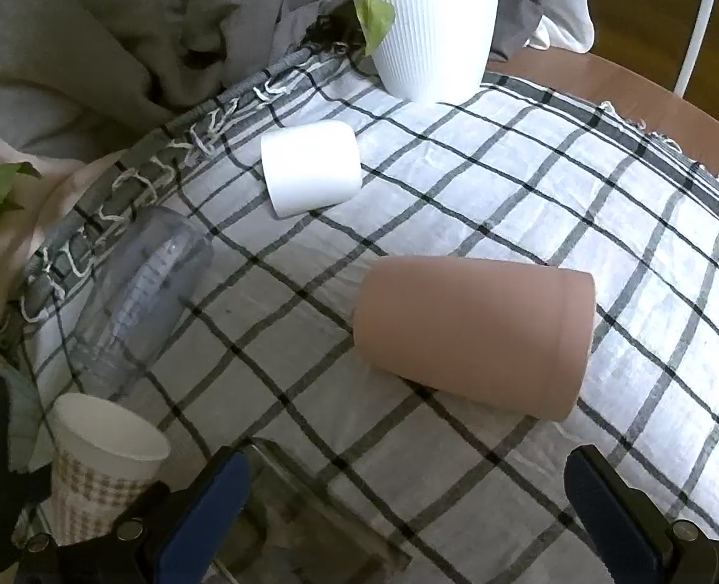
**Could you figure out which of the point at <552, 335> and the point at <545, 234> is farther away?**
The point at <545, 234>

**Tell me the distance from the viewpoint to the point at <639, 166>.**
Roughly 264 millimeters

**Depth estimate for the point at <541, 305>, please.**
Roughly 144 millimeters

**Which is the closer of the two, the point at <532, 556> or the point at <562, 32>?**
The point at <532, 556>

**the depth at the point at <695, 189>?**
Roughly 242 millimeters

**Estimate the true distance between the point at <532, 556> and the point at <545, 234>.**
Roughly 206 millimeters

